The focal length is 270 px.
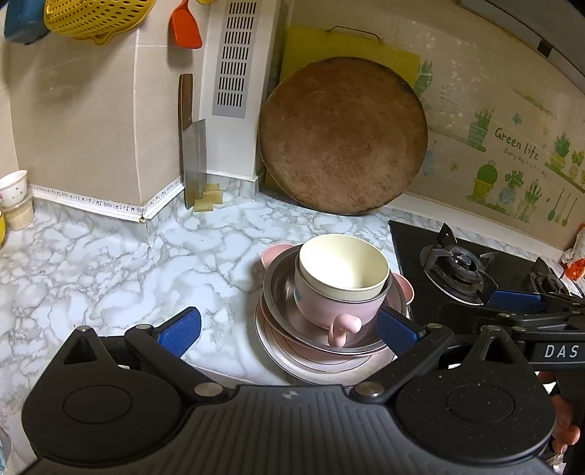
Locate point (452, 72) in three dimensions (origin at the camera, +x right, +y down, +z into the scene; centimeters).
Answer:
(42.8, -44.8, 51.9)

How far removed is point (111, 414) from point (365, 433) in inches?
2.19

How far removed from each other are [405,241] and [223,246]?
421mm

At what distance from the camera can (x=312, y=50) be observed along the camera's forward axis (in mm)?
529

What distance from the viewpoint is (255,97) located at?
53.3 cm

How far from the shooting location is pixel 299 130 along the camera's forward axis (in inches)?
21.84

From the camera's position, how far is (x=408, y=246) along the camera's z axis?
23.69 inches

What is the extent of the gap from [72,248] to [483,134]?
1.05 meters

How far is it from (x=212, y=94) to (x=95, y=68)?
0.28 m

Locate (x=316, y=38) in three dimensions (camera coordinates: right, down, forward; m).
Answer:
(0.065, -0.483, 0.512)

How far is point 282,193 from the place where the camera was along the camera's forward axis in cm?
73.0

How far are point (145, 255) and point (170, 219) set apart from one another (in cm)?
11.8

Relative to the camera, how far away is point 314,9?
0.49 m

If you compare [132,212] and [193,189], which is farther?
[193,189]

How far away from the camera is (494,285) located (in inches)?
16.66

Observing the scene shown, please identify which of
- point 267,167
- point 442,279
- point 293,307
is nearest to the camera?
point 293,307

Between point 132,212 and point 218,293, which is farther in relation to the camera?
point 132,212

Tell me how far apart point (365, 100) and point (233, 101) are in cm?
28.5

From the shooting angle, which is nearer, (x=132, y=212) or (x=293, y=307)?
(x=293, y=307)

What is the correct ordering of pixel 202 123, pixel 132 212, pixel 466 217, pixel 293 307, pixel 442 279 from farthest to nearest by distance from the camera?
pixel 466 217 → pixel 202 123 → pixel 442 279 → pixel 132 212 → pixel 293 307

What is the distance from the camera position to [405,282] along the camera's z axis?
40.8cm

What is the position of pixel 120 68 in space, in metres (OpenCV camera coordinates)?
(-0.261, -0.271, 0.299)

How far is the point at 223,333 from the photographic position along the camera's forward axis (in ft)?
1.17
